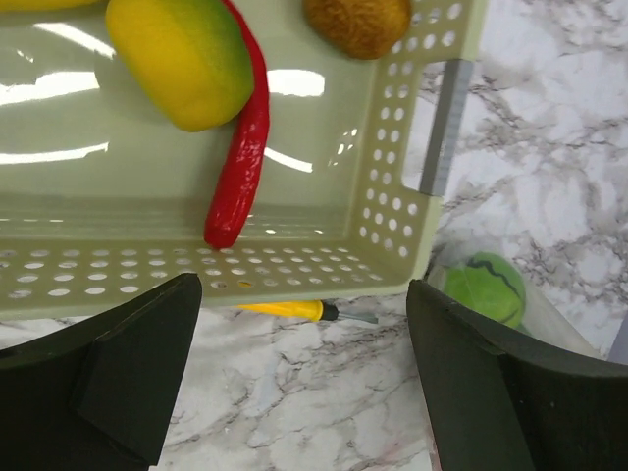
1. closest to cam between the red chili at (240, 148) and the yellow-green mango at (181, 59)?
yellow-green mango
2. The brown round fruit at (359, 21) or the spot at pixel (562, 309): which one is farther away from the camera?
spot at pixel (562, 309)
3. How far is the spot at pixel (362, 323) from where the picture was taken? (in centimeters) Number only.
36.1
